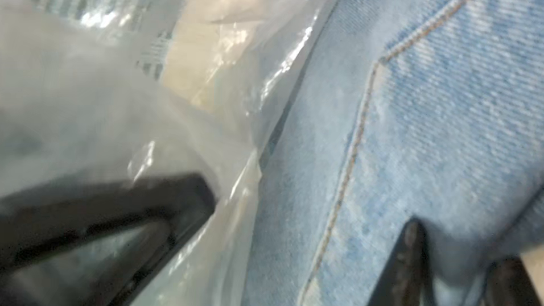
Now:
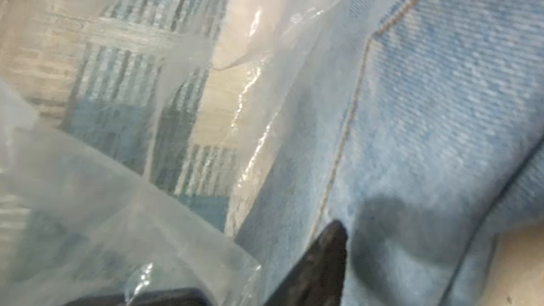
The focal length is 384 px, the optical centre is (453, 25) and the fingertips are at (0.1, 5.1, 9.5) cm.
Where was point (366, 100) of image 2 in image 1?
[374, 124]
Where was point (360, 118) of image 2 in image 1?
[369, 141]
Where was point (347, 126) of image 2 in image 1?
[354, 149]
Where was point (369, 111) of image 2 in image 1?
[378, 136]
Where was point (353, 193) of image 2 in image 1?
[368, 213]
